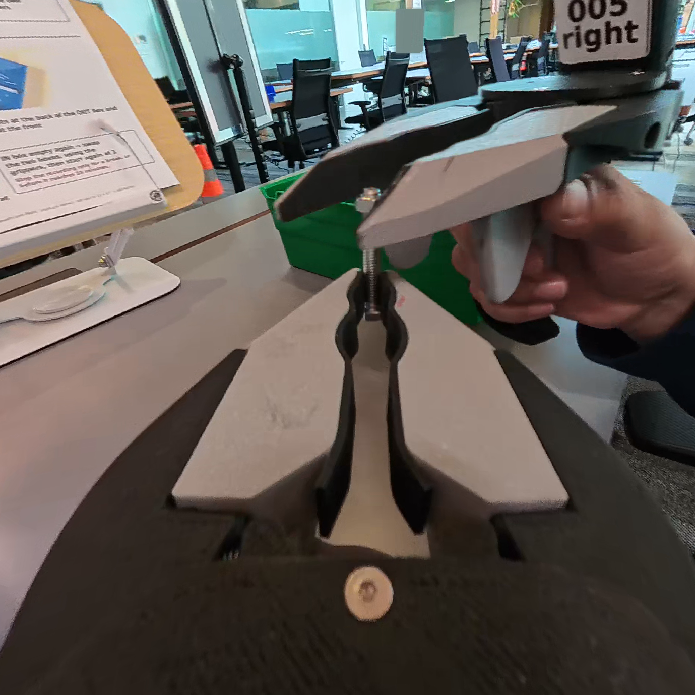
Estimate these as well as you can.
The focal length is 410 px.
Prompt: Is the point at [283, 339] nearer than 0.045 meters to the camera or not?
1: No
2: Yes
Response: 1

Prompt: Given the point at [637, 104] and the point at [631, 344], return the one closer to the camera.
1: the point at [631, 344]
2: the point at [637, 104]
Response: 2

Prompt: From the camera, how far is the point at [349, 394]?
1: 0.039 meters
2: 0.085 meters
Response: 2

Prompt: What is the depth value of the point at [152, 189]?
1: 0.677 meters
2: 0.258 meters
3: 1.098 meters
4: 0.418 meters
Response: 4

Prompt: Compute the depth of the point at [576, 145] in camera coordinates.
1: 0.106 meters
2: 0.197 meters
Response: 1

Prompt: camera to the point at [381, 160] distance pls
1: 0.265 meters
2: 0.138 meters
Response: 2

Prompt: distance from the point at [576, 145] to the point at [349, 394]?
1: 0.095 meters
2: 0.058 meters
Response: 1

